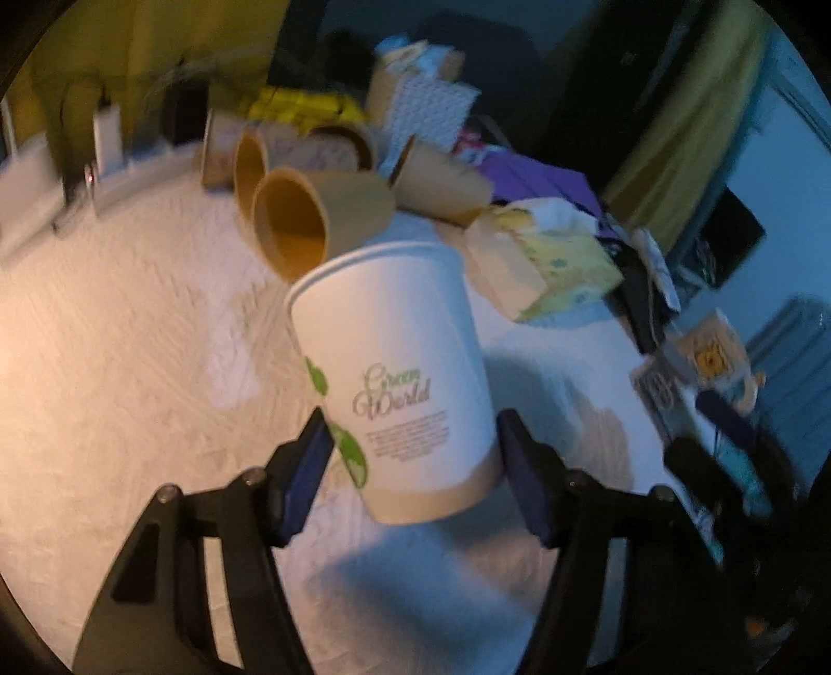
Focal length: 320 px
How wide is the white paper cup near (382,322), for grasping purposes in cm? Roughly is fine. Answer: Maybe 5 centimetres.
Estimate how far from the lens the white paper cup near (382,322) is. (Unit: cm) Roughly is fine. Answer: Looks like 9 centimetres.
